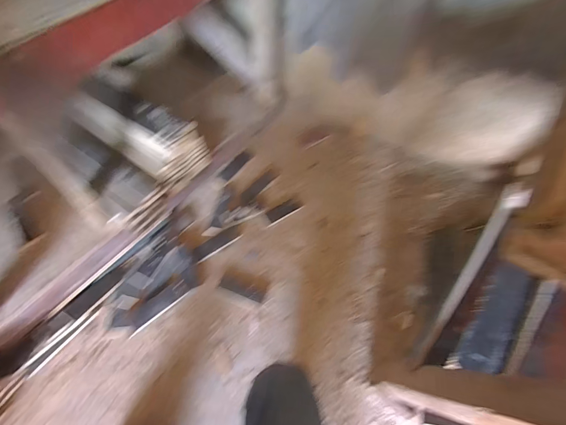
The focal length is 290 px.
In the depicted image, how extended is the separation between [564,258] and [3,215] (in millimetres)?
1146

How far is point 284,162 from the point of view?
3.720ft

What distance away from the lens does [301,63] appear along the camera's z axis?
1.013m

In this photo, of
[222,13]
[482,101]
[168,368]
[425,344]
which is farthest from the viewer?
[222,13]

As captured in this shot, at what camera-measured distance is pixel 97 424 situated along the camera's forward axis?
0.674 metres

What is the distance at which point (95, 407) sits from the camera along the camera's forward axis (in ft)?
2.265

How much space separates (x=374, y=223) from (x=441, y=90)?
45.9 cm

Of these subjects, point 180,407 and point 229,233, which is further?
point 229,233

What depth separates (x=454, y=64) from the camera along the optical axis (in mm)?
832

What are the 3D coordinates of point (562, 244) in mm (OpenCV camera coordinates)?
(244, 28, 251)

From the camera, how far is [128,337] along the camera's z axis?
2.549 feet

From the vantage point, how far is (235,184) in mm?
1029

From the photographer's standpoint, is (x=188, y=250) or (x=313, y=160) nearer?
(x=188, y=250)

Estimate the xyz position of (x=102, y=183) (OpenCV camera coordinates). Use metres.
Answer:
(-0.488, -0.078, 0.778)

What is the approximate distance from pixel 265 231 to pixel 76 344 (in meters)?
0.596

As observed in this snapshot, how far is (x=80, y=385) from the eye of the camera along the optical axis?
71.5 centimetres

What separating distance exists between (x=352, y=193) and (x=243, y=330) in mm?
591

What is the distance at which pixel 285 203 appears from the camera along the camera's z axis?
1.024 m

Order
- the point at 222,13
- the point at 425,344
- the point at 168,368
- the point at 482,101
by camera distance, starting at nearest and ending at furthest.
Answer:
the point at 425,344 → the point at 168,368 → the point at 482,101 → the point at 222,13

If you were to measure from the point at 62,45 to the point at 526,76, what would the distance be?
1.021 meters

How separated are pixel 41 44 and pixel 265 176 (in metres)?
0.709

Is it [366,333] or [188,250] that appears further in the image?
[188,250]

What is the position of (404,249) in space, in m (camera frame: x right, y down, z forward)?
(0.421, 0.127, 1.002)
